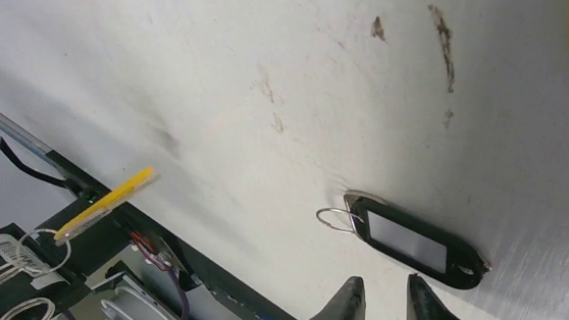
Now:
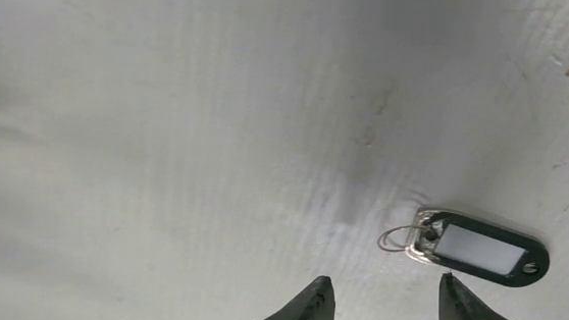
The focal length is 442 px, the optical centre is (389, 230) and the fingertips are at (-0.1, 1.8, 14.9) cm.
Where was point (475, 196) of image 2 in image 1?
[379, 180]
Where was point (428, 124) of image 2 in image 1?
[305, 107]
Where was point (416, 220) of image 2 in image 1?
[347, 203]
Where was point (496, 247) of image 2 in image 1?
[422, 239]
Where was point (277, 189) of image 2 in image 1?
[260, 170]
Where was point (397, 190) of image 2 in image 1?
[322, 172]
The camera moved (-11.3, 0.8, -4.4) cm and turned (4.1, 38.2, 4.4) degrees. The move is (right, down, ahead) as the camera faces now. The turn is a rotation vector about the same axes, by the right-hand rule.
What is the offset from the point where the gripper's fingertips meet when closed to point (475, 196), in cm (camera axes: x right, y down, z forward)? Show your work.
Same point in image 1: (379, 180)
Lens distortion: small
Corrected for the turn = (379, 180) rotated by (-4.1, -38.2, -4.4) degrees = (22, 218)
Parallax in x = 22 - 475 = -453 px
Pixels from centre = 22 - 389 = -367 px
Depth = (focal length * move right - pixels from centre * move ahead) / parallax = (442 * (-11.3) - (-367) * (-4.4)) / (-453) = (-4994.6 - 1614.8) / (-453) = -6609.4 / (-453) = 14.6 cm
Right of the camera = (x - centre x) * depth / focal length = (475 - 389) * 14.6 / 442 = 2.8 cm
Down from the camera = (y - centre y) * depth / focal length = (196 - 230) * 14.6 / 442 = -1.1 cm
From the fingertips = (right, down, depth) - fingertips = (2.8, -1.1, 14.6) - (-0.1, 1.8, 14.9) = (2.9, -2.9, -0.3) cm
Is that point where the fingertips would close? no
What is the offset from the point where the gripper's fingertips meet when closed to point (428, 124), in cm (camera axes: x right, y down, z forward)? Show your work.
Same point in image 1: (305, 107)
Lens distortion: small
Corrected for the turn = (305, 107) rotated by (-4.1, -38.2, -4.4) degrees = (-126, 115)
Parallax in x = -126 - 428 = -554 px
Pixels from centre = -126 - 389 = -515 px
Depth = (focal length * move right - pixels from centre * move ahead) / parallax = (442 * (-11.3) - (-515) * (-4.4)) / (-554) = (-4994.6 - 2266) / (-554) = -7260.6 / (-554) = 13.1 cm
Right of the camera = (x - centre x) * depth / focal length = (428 - 389) * 13.1 / 442 = 1.2 cm
Down from the camera = (y - centre y) * depth / focal length = (124 - 230) * 13.1 / 442 = -3.1 cm
From the fingertips = (right, down, depth) - fingertips = (1.2, -3.1, 13.1) - (-0.1, 1.8, 14.9) = (1.3, -4.9, -1.8) cm
Is that point where the fingertips would close? no
